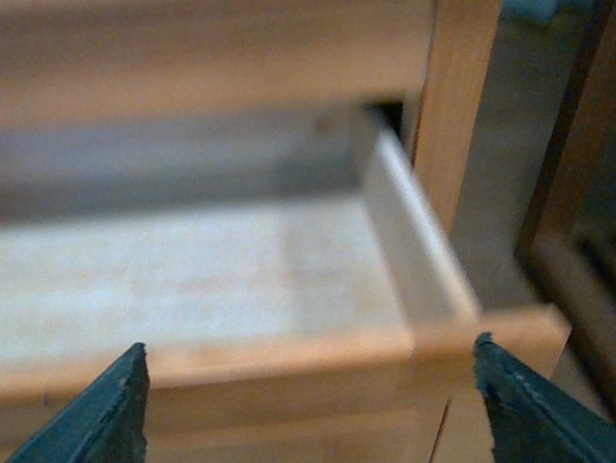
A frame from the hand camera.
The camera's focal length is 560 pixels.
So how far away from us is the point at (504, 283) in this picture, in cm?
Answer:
81.9 cm
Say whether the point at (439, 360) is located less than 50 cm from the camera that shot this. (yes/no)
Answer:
yes
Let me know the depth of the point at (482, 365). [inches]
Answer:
4.0 in
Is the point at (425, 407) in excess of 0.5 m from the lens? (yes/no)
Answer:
no
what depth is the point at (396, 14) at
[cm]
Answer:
30.8 cm
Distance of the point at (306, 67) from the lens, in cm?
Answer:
31.9 cm
